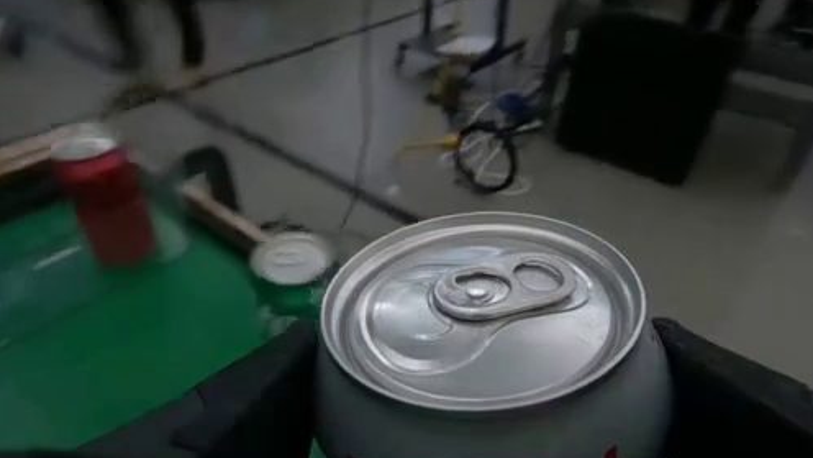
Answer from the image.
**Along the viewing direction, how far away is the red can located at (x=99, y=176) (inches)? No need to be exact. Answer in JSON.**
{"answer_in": 19}

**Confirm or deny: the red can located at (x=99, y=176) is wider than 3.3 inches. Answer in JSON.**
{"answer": false}

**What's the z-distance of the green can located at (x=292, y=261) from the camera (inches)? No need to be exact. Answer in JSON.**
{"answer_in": 15}

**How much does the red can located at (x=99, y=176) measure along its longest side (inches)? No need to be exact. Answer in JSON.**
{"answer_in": 5}

